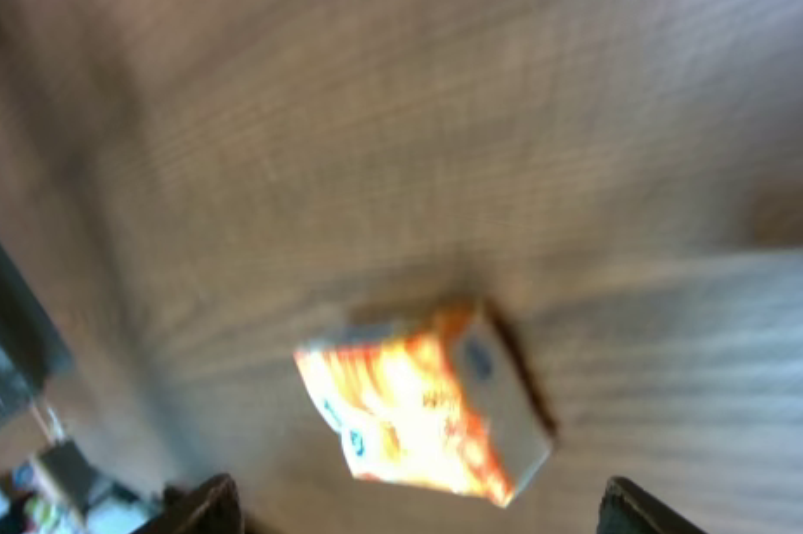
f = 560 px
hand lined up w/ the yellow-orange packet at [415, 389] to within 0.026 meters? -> Yes.
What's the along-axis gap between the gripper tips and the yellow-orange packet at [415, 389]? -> Looks like 5.5 centimeters.
